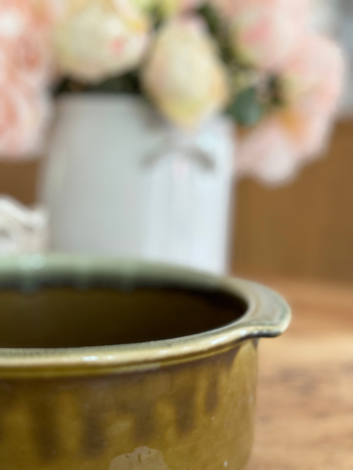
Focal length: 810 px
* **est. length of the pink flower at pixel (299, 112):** 13.0 cm.
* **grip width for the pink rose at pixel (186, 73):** 6.1 cm.
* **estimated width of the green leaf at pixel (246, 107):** 3.1 cm.
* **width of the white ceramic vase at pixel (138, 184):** 15.1 cm.
